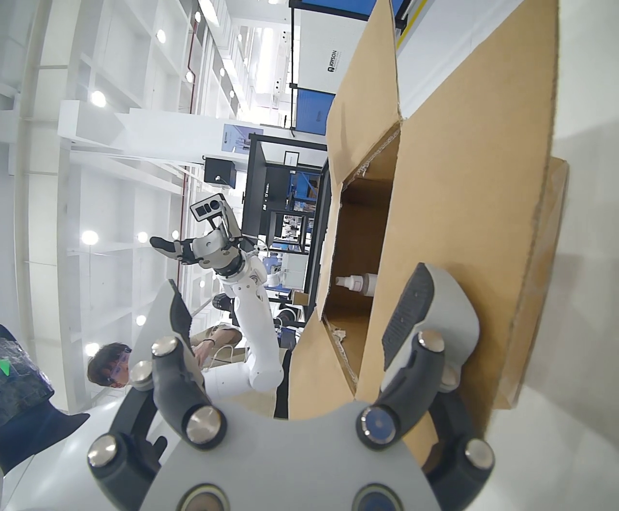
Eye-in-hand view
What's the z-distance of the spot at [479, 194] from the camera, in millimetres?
Roughly 102 millimetres from the viewpoint.

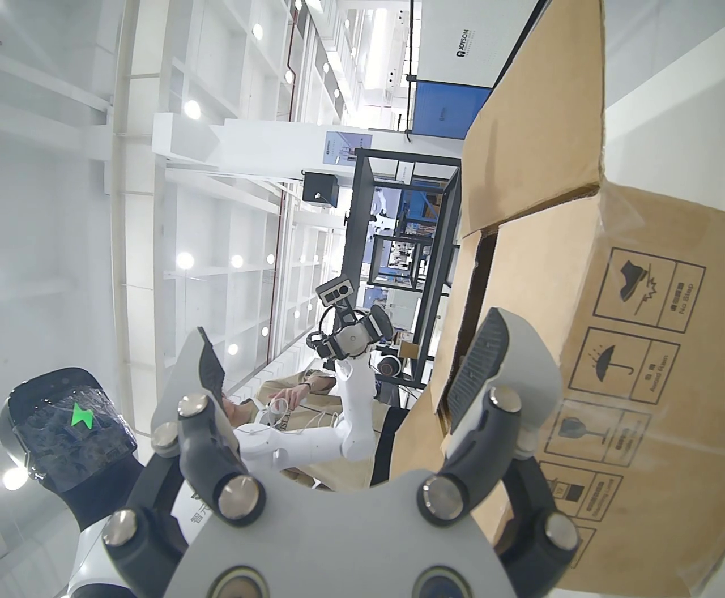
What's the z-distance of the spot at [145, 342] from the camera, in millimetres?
Roughly 3325 millimetres from the viewpoint.

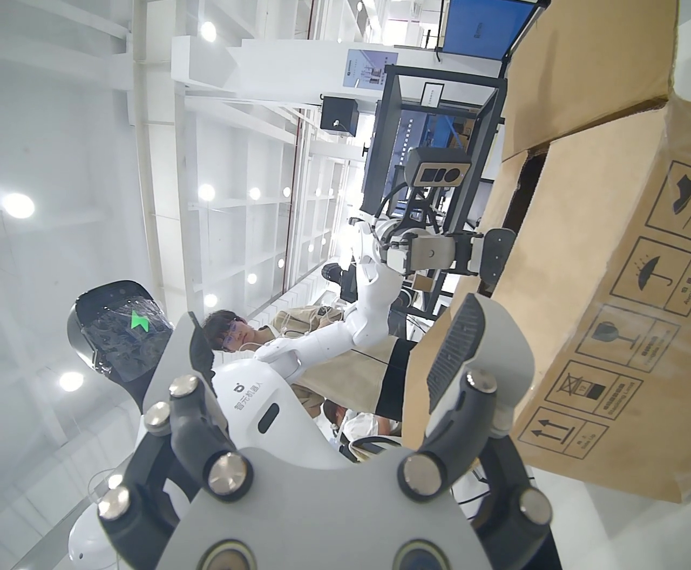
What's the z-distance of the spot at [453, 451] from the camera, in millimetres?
Roughly 61 millimetres from the viewpoint.

